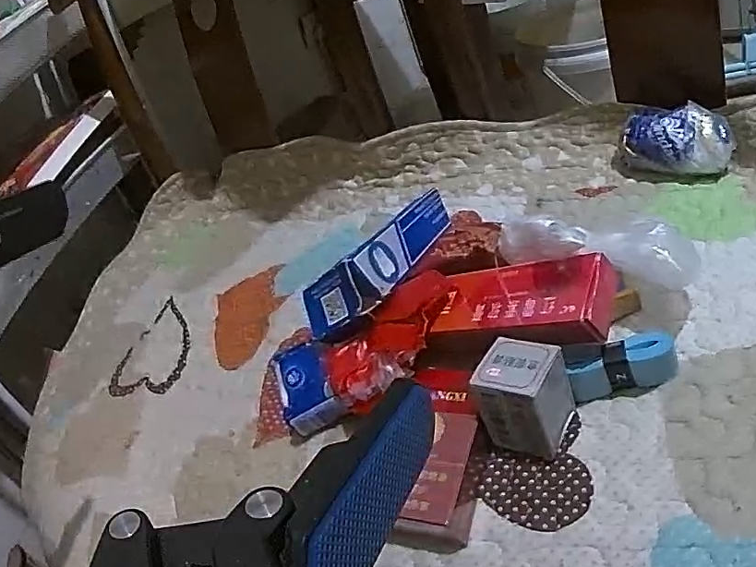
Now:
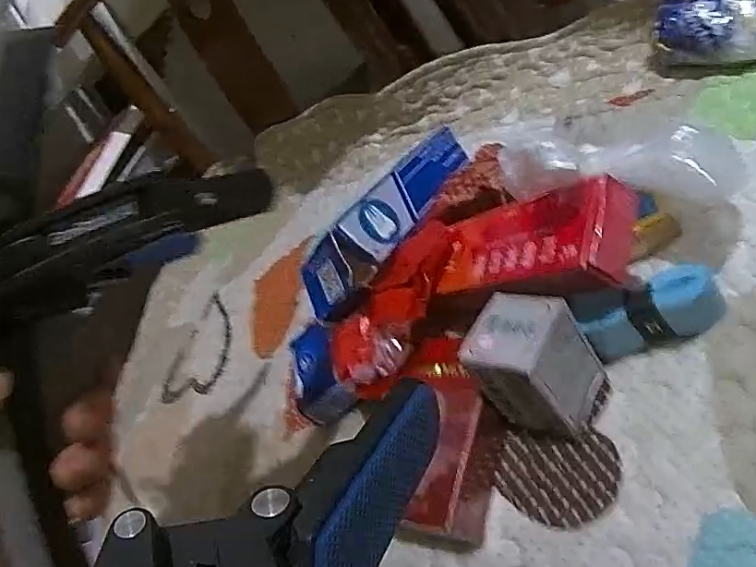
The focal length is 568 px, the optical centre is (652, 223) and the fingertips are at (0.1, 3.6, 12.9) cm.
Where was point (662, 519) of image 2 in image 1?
[628, 525]
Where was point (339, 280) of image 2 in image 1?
[345, 307]
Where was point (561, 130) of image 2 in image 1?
[533, 210]
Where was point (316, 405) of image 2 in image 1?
[302, 417]
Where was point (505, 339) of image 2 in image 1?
[511, 372]
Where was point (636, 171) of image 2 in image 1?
[616, 254]
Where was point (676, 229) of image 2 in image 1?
[638, 304]
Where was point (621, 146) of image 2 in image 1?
[603, 232]
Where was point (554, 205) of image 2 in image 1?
[554, 271]
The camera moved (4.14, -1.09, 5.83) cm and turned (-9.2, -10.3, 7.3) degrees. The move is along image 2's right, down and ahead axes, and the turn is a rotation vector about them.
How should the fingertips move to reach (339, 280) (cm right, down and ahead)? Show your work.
In image 1: (345, 307)
Lens distortion: large, but it has little effect on this depth
With the camera's turn undone = (345, 307) rotated by (9.2, 10.3, -7.3) degrees = (476, 241)
Disparity in x = 476 - 339 = 137 px
Pixels from centre = 476 - 652 = -176 px
Depth = (focal length * move right - pixels from centre * move ahead) / disparity = (568 * 4.14 - (-176) * 5.83) / 137 = (2351.52 - (-1026.08)) / 137 = 3377.6 / 137 = 24.7 cm
Right of the camera ~ -15.3 cm
Down from the camera ~ 2.8 cm
Offset = (right, down, depth) - fingertips = (-15.3, 2.8, 24.7) - (0.1, 3.6, 12.9) = (-15.4, -0.8, 11.8) cm
If I closed now, would that point be between the fingertips? no
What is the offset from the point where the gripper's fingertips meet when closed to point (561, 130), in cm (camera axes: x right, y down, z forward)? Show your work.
In image 1: (533, 210)
Lens distortion: small
With the camera's turn undone = (533, 210) rotated by (9.2, 10.3, -7.3) degrees = (629, 128)
Disparity in x = 629 - 561 = 68 px
Pixels from centre = 629 - 652 = -23 px
Depth = (focal length * move right - pixels from centre * move ahead) / disparity = (568 * 4.14 - (-23) * 5.83) / 68 = (2351.52 - (-134.09)) / 68 = 2485.61 / 68 = 36.6 cm
Right of the camera = (x - centre x) * depth / focal length = (561 - 652) * 36.6 / 568 = -5.9 cm
Down from the camera = (y - centre y) * depth / focal length = (130 - 223) * 36.6 / 568 = -6.0 cm
Offset = (right, down, depth) - fingertips = (-5.9, -6.0, 36.6) - (0.1, 3.6, 12.9) = (-6.0, -9.6, 23.7) cm
If I closed now, would that point be between the fingertips? no
